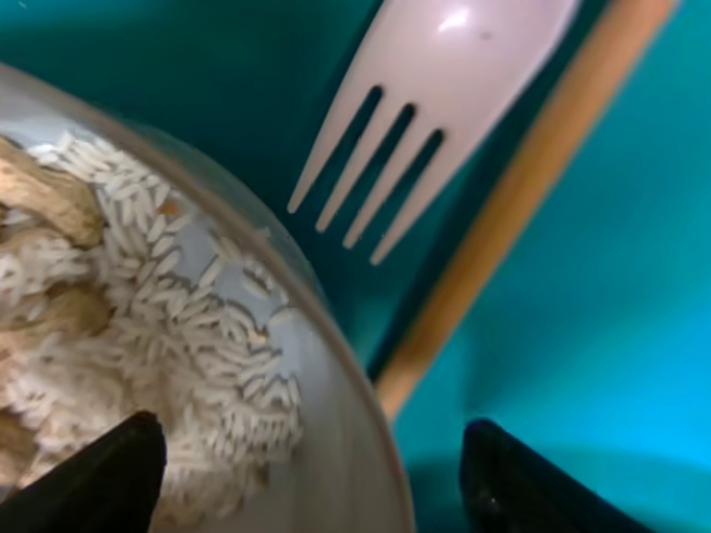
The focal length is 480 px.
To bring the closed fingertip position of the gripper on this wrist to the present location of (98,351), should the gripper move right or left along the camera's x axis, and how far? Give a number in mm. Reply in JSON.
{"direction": "left", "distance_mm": 40}

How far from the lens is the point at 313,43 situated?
7.8 centimetres

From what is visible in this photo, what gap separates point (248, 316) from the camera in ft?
0.306

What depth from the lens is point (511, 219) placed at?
8.1cm

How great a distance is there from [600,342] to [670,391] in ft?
0.065

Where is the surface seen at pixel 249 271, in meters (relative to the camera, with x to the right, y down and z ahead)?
(-0.020, 0.001, 0.090)

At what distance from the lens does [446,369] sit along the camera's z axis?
0.335ft

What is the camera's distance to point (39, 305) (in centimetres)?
8.3

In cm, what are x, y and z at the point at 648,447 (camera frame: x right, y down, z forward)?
(6.4, 4.0, 11.0)

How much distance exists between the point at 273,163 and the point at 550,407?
7.7 cm

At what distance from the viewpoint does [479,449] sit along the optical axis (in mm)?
90

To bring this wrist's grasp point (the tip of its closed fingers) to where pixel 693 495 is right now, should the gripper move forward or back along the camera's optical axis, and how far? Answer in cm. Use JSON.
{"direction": "forward", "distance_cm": 2.0}

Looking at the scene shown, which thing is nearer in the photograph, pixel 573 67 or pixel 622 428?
pixel 573 67

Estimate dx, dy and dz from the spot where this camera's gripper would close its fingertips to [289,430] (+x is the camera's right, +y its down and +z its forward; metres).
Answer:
(-0.005, 0.001, 0.008)

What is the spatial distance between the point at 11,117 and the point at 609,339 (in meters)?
0.118

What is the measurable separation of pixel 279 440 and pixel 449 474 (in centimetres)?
4.1

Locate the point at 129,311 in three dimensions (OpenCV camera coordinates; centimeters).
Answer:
(-4.4, 0.9, 8.9)

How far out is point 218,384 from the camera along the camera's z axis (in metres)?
0.096

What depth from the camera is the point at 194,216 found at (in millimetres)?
86

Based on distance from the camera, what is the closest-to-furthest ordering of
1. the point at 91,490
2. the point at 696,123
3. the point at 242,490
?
the point at 91,490, the point at 696,123, the point at 242,490

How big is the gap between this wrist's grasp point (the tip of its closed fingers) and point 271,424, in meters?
0.011

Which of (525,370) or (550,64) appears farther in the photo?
(525,370)

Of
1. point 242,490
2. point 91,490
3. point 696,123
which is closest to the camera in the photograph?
point 91,490

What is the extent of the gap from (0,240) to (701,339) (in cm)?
13.3

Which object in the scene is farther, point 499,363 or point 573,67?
point 499,363

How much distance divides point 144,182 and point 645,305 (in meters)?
0.097

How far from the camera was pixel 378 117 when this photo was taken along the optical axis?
80mm
